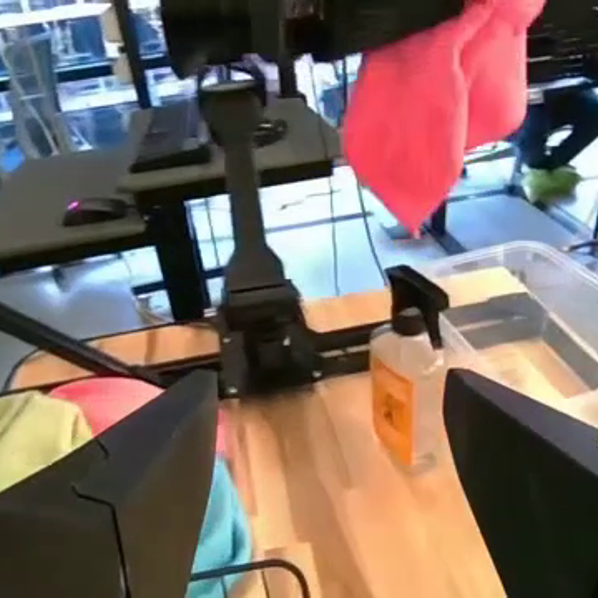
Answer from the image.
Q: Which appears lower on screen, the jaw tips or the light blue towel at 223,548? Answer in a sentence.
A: The light blue towel at 223,548 is lower in the photo.
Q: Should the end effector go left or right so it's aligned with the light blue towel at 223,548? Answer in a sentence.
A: With respect to the fingers, the light blue towel at 223,548 is located on the left.
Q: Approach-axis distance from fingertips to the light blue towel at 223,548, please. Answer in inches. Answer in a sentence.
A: In the gripper's forward direction, the gap from the tips to the light blue towel at 223,548 measures 11 in.
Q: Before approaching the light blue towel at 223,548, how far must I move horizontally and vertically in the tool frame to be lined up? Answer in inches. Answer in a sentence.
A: In the tool frame, pointing the fingers straight at the light blue towel at 223,548 calls for a shift of 3 in to the left and 13 in down.
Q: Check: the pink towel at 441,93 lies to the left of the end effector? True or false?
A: false
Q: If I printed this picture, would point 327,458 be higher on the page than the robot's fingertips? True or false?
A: False.
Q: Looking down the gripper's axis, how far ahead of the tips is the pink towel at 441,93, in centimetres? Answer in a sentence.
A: For the fingertips to be even with the pink towel at 441,93, the arm must advance 26 cm.
